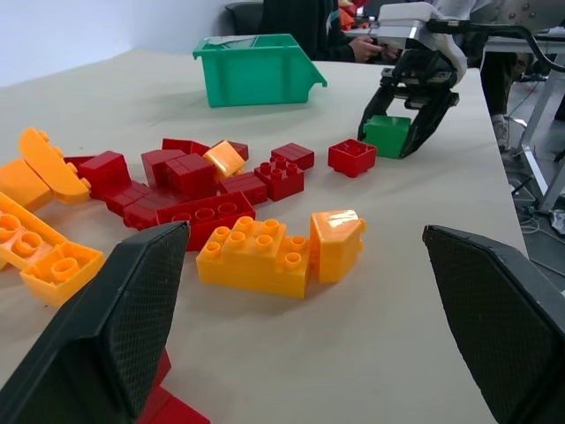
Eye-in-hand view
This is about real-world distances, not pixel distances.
### How far is it from the spot at x=199, y=224 over to the spot at x=337, y=302?
9.8 cm

### Figure out whether the spot at x=538, y=18 or the spot at x=337, y=302 is nearer the camera.
That's the spot at x=337, y=302.

### For this image, determine the depth of the spot at x=295, y=239.
About 20.8 cm.

